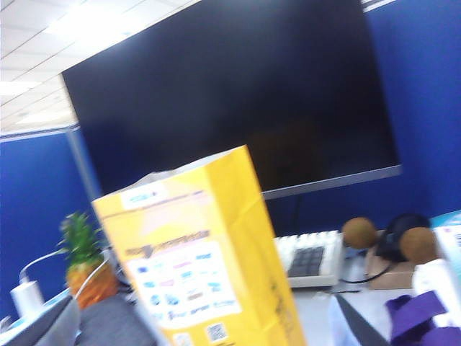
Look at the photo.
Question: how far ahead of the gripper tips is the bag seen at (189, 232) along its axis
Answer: 0.20 metres in the pointing direction.

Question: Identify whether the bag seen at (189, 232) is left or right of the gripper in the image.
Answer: For the bag seen at (189, 232), it's left.

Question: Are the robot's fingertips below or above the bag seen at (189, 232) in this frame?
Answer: In the frame, the robot's fingertips are below the bag seen at (189, 232).

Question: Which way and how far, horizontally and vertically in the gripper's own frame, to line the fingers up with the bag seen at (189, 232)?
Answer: Move 0.04 metres to the left and 0.15 metres down.

